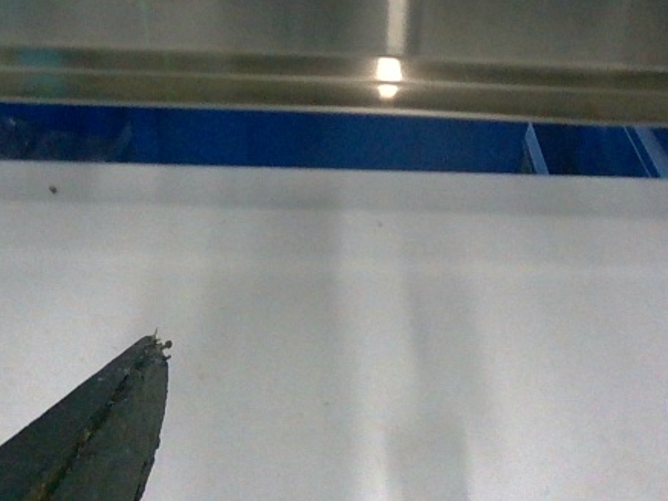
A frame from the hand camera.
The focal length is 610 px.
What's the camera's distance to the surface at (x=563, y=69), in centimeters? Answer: 30.9 cm
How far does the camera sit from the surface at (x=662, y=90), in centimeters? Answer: 32.2 cm
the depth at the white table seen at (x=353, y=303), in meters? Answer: 0.339 m
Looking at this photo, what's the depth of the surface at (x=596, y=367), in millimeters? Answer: 315 mm
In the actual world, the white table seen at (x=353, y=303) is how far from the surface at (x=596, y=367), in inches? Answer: 5.2 in
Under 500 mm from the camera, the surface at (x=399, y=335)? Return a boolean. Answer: true
